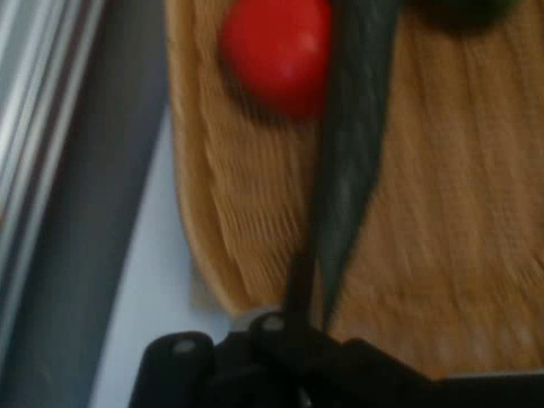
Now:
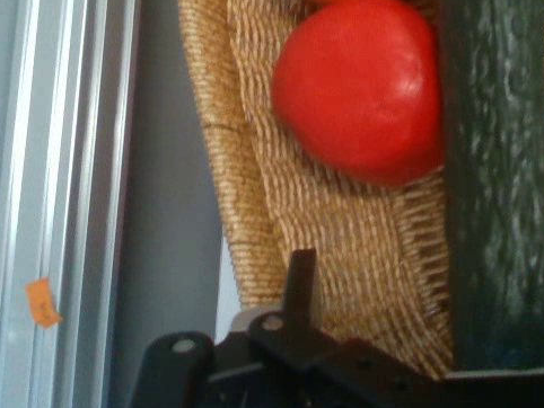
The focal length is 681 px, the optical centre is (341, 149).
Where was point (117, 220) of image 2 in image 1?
[56, 148]
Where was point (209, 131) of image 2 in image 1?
[170, 46]
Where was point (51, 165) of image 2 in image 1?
[12, 90]
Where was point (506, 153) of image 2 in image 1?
[360, 82]
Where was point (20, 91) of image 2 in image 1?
out of view
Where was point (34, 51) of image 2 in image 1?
out of view
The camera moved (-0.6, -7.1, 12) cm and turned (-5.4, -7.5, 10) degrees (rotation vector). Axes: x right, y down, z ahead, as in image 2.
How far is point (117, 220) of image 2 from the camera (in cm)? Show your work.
Same point in image 1: (56, 148)
Lens distortion: small
Without the rotation = (56, 148) rotated by (5.4, 7.5, -10) degrees = (154, 125)
Disparity in y = 125 - 220 = -95 px
Pixels from centre = 125 - 149 = -24 px
Depth = (focal length * move down - pixels from centre * move ahead) / disparity = (681 * (-7.1) - (-24) * 12) / (-95) = (-4835.1 - (-288)) / (-95) = -4547.1 / (-95) = 47.9 cm
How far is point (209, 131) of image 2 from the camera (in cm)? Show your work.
Same point in image 1: (170, 46)
Lens distortion: small
Without the rotation = (170, 46) rotated by (5.4, 7.5, -10) degrees = (239, 7)
Disparity in y = 7 - 131 = -124 px
Pixels from centre = 7 - 149 = -142 px
Depth = (focal length * move down - pixels from centre * move ahead) / disparity = (681 * (-7.1) - (-142) * 12) / (-124) = (-4835.1 - (-1704)) / (-124) = -3131.1 / (-124) = 25.3 cm
